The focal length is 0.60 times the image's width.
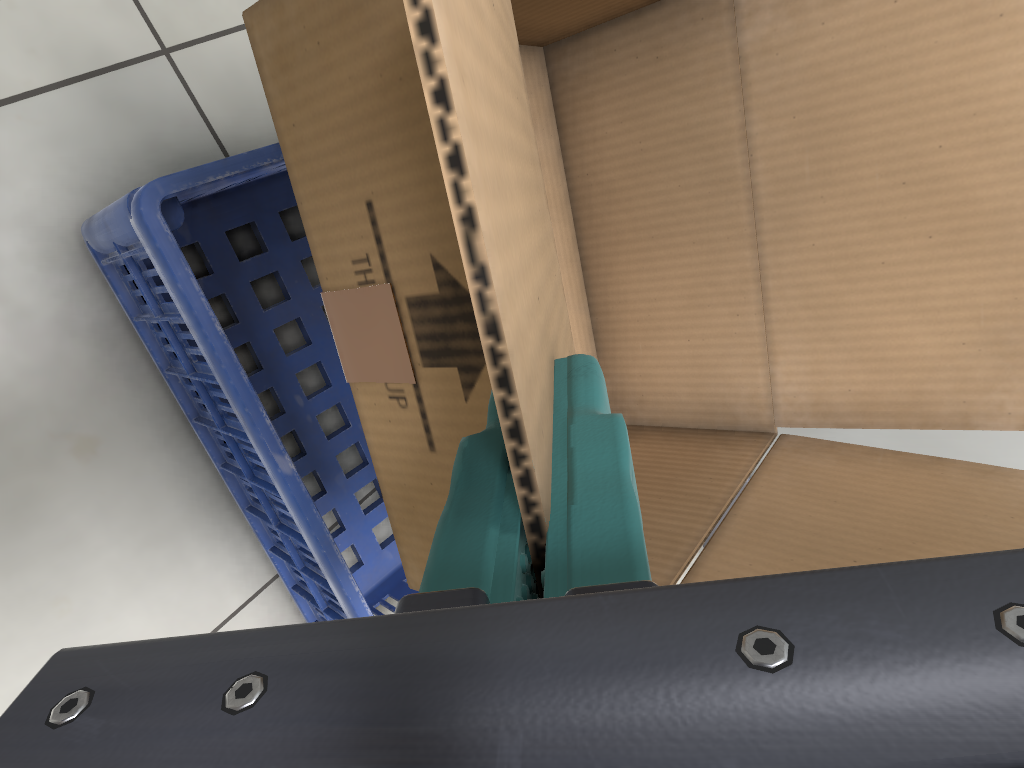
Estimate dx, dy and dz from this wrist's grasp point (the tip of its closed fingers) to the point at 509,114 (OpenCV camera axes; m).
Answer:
(-0.011, -0.061, -0.016)

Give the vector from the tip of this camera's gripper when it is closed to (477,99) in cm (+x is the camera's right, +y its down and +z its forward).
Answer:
(-1.5, -4.6, -5.7)

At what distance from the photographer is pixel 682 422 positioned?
1.642 ft

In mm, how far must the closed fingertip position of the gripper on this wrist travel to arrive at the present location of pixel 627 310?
357

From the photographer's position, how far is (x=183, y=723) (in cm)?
6.2

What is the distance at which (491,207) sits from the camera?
0.092 m

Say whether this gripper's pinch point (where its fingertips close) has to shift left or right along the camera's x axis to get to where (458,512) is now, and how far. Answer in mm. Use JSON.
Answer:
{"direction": "left", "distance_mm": 19}

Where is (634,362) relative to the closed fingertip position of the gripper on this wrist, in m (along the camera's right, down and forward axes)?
(0.089, -0.020, 0.355)

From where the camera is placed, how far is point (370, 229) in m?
0.281

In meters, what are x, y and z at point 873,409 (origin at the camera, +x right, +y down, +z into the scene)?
(0.241, 0.017, 0.418)

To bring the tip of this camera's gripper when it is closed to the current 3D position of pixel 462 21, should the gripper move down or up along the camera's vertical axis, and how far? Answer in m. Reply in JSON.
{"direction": "up", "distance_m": 0.057}

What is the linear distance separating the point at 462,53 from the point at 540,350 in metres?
0.054

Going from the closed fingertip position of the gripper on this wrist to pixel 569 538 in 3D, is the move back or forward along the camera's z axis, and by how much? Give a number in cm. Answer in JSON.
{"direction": "back", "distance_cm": 6.2}

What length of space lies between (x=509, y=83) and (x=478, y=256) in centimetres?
8.2

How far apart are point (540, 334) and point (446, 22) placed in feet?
0.199

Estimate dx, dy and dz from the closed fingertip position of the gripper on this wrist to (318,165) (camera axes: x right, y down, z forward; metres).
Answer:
(-0.099, -0.103, 0.135)

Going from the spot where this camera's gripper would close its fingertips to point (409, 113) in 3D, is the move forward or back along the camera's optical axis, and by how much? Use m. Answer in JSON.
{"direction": "forward", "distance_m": 0.094}

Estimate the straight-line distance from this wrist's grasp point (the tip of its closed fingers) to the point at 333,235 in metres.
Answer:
0.188

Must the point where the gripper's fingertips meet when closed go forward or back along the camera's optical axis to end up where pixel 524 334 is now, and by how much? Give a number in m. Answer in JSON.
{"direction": "back", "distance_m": 0.049}

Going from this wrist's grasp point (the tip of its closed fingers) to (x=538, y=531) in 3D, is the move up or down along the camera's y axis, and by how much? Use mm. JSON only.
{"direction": "down", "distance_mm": 19}
